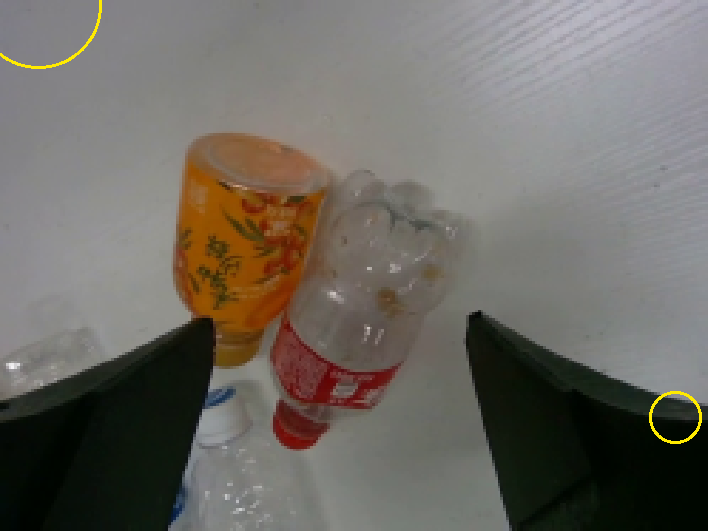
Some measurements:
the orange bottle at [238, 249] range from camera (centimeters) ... 18.2
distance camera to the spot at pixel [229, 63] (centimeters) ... 22.5
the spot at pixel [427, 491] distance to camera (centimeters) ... 25.0
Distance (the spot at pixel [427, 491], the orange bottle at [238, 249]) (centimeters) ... 17.7
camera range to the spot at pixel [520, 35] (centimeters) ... 17.3
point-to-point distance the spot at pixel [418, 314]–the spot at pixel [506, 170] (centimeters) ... 7.3
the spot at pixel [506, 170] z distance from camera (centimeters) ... 18.8
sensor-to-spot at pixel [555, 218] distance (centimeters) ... 18.5
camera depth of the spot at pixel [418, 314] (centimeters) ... 18.3
